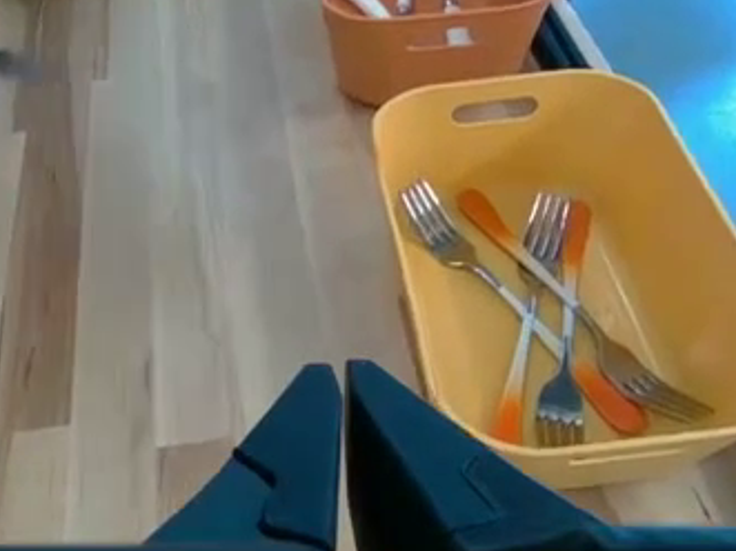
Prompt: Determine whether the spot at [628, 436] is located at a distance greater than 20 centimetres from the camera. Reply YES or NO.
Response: YES

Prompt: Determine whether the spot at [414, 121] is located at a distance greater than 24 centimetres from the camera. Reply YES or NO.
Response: YES

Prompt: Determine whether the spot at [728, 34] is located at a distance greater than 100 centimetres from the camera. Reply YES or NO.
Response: YES

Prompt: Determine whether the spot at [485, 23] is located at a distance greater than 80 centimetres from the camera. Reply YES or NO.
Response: NO

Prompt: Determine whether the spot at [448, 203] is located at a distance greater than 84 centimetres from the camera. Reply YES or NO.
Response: NO

